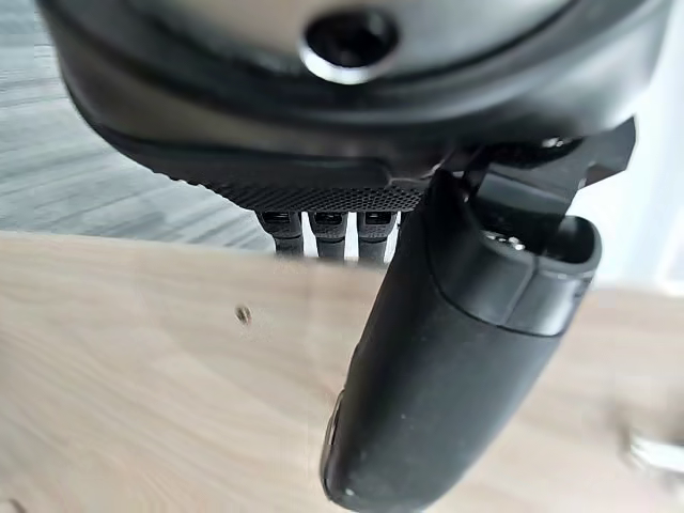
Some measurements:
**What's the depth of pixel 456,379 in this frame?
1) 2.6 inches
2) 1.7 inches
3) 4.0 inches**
1) 2.6 inches

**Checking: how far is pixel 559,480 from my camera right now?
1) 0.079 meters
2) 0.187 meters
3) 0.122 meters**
3) 0.122 meters

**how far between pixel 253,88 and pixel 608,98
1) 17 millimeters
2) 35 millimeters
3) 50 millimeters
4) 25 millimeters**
3) 50 millimeters

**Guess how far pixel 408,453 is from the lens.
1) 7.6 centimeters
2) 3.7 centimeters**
1) 7.6 centimeters

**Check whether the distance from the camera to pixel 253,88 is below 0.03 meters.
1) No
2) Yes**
1) No

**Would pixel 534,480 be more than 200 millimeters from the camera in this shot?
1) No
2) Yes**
1) No

